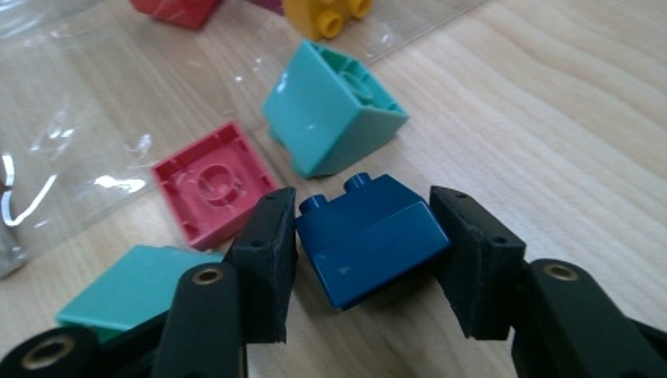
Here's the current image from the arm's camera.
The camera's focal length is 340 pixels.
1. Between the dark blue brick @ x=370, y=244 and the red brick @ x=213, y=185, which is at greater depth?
red brick
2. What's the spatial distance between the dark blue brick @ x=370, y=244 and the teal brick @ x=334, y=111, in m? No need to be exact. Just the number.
0.04
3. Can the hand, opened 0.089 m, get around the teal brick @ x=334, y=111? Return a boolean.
True
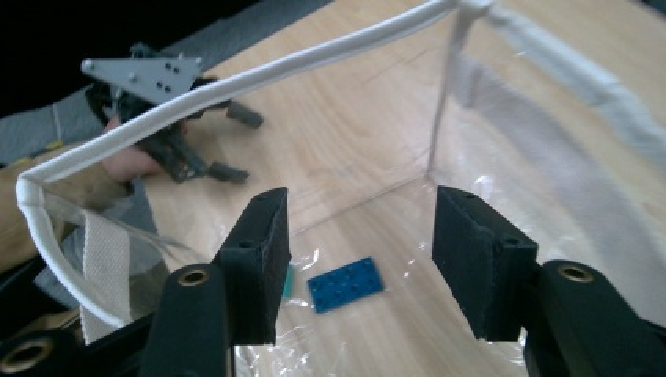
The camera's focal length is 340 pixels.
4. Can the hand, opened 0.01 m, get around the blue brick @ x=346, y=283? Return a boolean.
False
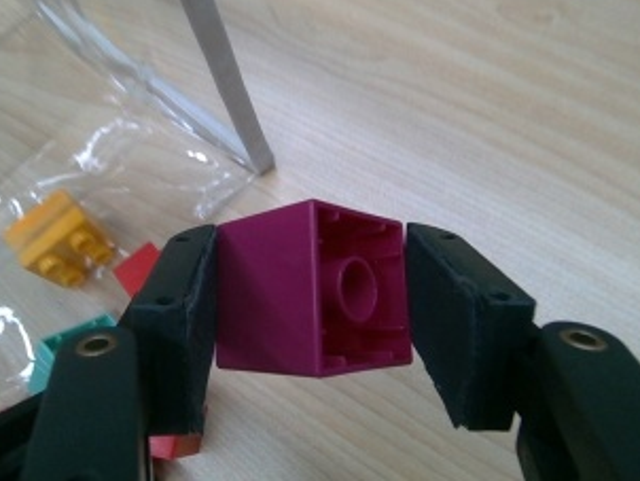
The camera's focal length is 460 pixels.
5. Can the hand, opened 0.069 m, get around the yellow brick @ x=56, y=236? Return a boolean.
True
